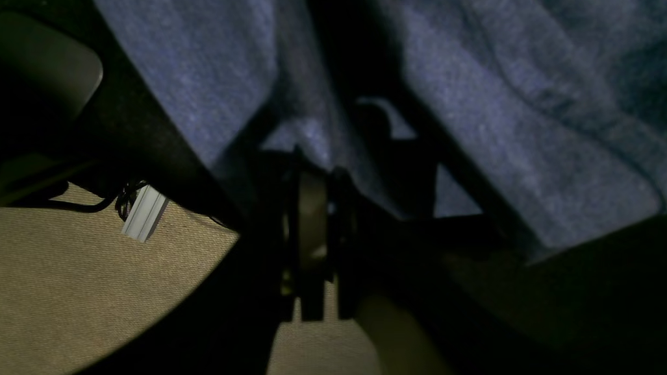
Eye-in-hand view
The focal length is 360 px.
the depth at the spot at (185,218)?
1020 millimetres
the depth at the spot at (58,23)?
120 millimetres
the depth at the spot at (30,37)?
121 millimetres
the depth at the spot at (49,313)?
1065 millimetres
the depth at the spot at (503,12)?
115 millimetres
